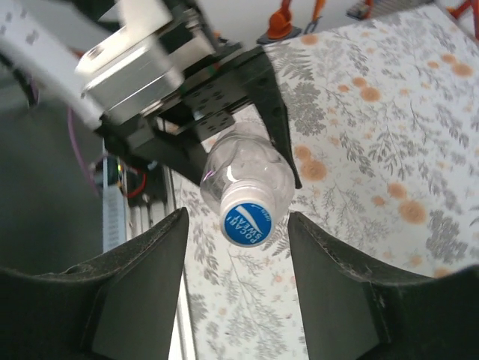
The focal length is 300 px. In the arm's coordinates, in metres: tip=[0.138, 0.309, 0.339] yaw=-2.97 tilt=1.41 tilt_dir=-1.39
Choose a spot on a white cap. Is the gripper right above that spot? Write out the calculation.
White cap: pixel (247, 208)
Where the gripper would land: (237, 216)
Error right in the picture ≈ 0.005 m
Error up in the picture ≈ 0.002 m
Picture right, in the arm's axes = (cos(yaw), sin(yaw)) = (cos(-2.97), sin(-2.97)) = (-0.985, -0.171)
Picture up, in the arm's axes = (-sin(yaw), cos(yaw)) = (0.171, -0.985)
Move = error right * picture right + error up * picture up = 0.005 * (-0.985, -0.171) + 0.002 * (0.171, -0.985) = (-0.005, -0.003) m
Goal = tip + move = (0.138, 0.309) + (-0.005, -0.003) = (0.133, 0.306) m
Distance to move = sqrt((-0.005)^2 + (-0.003)^2) = 0.006 m
Lined up (within 0.02 m)? 0.006 < 0.02, so yes
